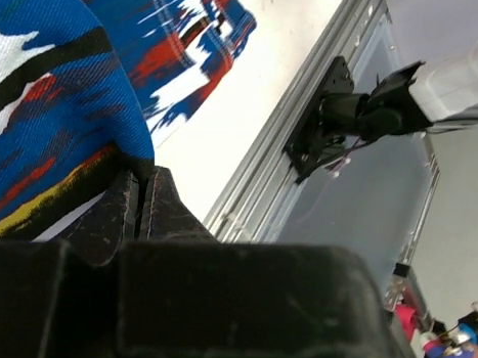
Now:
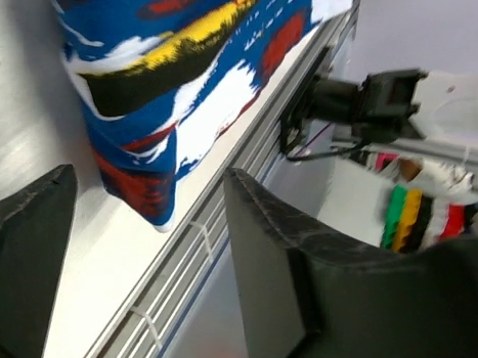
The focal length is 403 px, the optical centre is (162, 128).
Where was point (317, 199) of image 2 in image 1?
[409, 188]
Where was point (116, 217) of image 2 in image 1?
hidden
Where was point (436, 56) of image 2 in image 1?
out of view
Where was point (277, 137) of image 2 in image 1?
[289, 166]
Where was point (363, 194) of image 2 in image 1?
out of view
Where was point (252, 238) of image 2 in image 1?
on the gripper
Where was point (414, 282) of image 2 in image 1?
on the gripper
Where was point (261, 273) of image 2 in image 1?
on the gripper
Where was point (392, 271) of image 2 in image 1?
on the gripper
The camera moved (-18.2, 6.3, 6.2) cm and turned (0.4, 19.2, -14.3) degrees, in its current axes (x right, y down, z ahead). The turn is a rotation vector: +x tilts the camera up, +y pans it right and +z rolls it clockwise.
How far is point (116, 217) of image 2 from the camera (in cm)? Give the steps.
Match in image 1: hidden, so can't triangulate
Estimated depth ≈ 23.8 cm
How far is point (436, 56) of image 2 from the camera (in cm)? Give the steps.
Match in image 1: out of view, so can't triangulate
Estimated depth ≈ 73.1 cm
